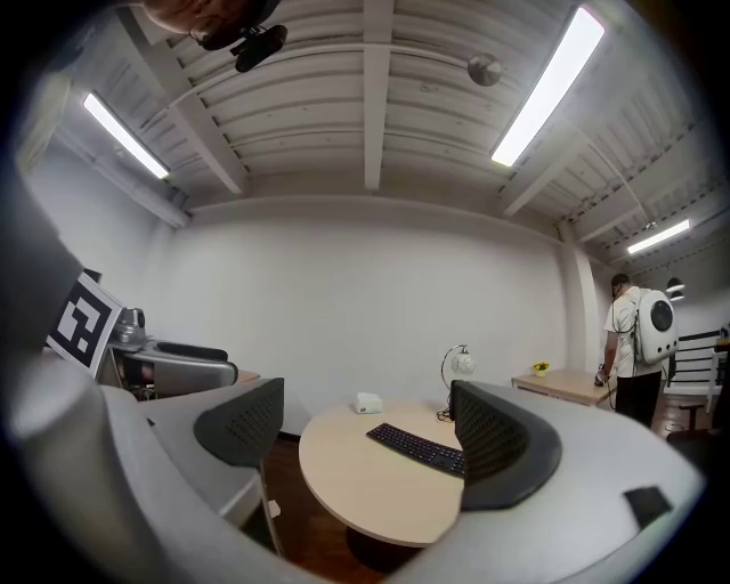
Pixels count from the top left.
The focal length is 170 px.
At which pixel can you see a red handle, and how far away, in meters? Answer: I can't see the red handle here.
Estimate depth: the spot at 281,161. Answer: Relative to the camera, the spot at 281,161 sits at a depth of 1.58 m.
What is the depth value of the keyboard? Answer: The z-distance from the camera to the keyboard is 0.51 m.
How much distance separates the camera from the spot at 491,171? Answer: The distance from the camera to the spot at 491,171 comes out to 1.48 m.
